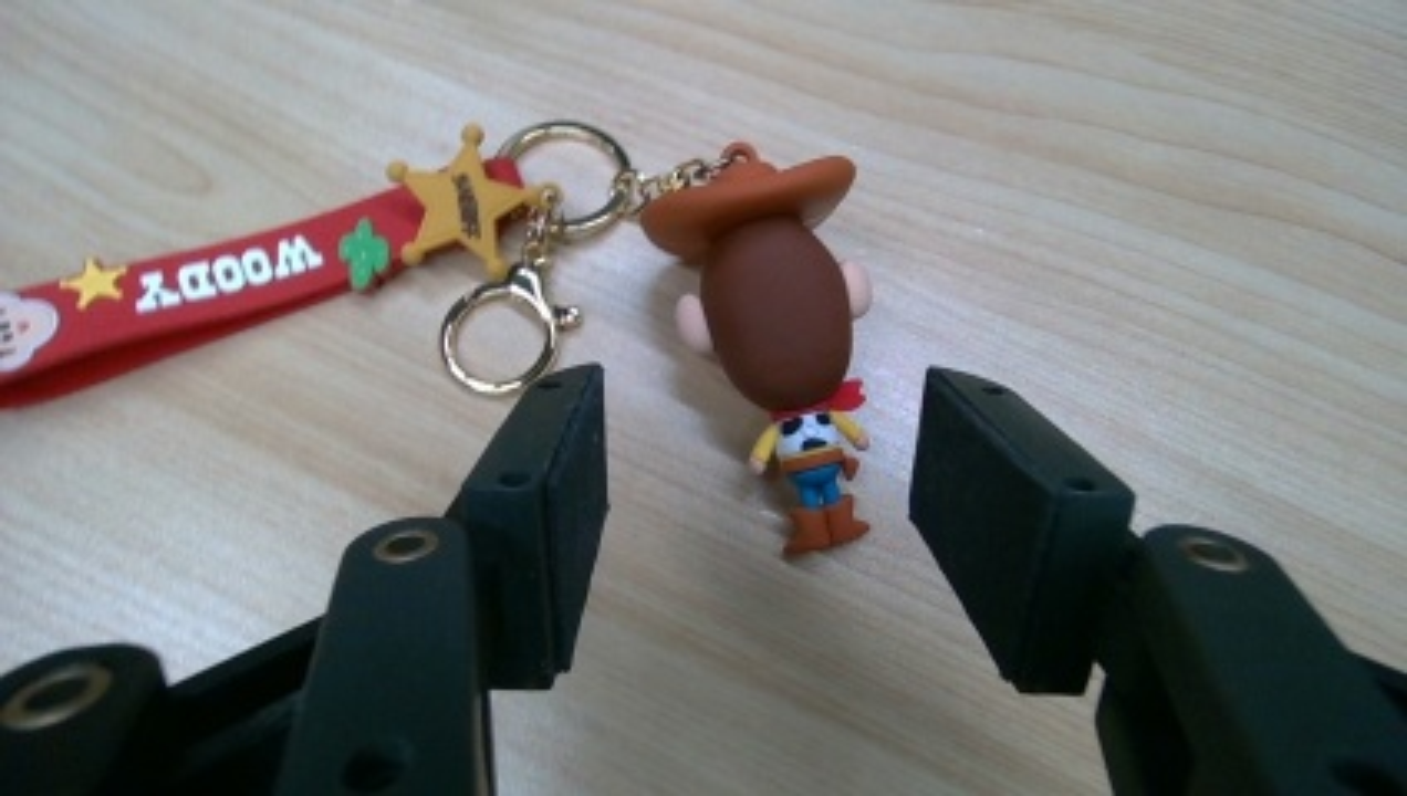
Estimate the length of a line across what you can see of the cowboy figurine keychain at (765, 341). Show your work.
Real size ~ 7.7 cm
Edge pixels: (741, 143), (791, 551)
Apparent size = sqrt((791 - 741)**2 + (551 - 143)**2) = 411 px
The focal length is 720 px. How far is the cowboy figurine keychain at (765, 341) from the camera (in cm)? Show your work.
Distance = focal length * real size / apparent size = 720 * 7.7 / 411 = 13.5 cm
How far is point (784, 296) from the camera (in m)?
0.124
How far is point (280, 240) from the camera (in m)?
0.144
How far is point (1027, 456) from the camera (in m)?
0.077
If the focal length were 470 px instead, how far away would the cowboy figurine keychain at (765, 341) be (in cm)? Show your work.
Distance = focal length * real size / apparent size = 470 * 7.7 / 411 = 8.8 cm
